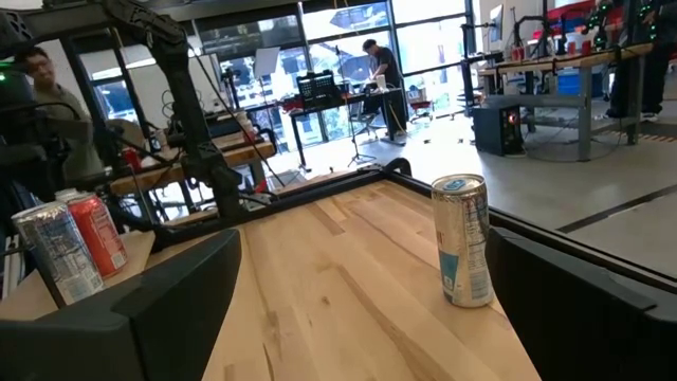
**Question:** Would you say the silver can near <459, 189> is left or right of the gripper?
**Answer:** Relative to my fingers, the silver can near <459, 189> is on my right.

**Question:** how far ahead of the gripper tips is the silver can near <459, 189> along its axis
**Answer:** To be level with the silver can near <459, 189>, the gripper must still advance 209 mm.

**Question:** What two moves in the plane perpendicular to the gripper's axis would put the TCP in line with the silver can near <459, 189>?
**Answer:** Aligning the claw with the silver can near <459, 189> in the tool frame takes 104 mm right and 57 mm down.

